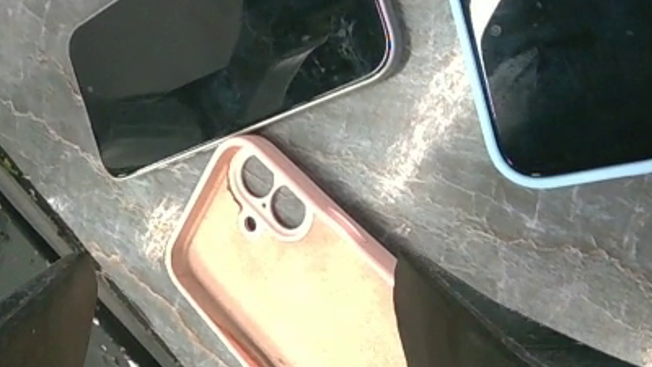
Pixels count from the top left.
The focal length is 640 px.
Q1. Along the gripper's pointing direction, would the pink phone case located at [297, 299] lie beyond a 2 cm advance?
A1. Yes.

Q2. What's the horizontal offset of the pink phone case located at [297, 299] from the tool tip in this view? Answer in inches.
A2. Right by 0.7 in.

